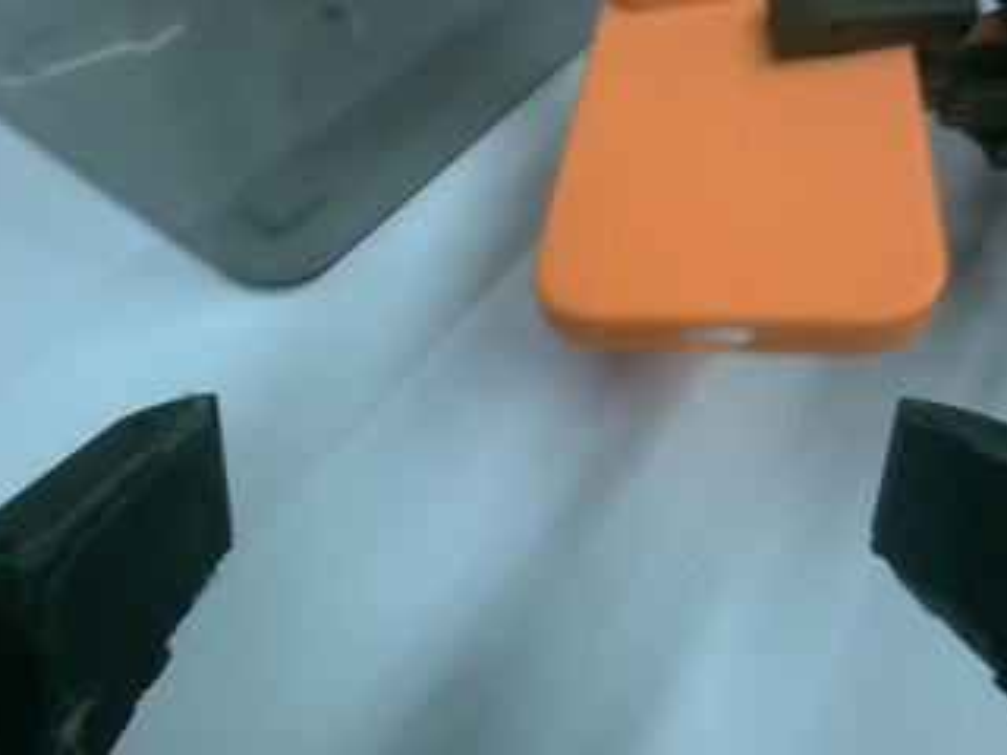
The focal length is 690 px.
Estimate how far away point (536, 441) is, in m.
0.179
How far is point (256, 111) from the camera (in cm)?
22.7
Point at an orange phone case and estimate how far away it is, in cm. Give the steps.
Location: (744, 234)
Opposite edges: (560, 172), (931, 179)
Apparent span = sqrt((931 - 560)^2 + (179 - 172)^2) = 371 px
Real span: about 7.2 cm
Distance = focal length * real span / apparent span = 690 * 7.2 / 371 = 13.4 cm
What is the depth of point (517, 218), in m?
0.216
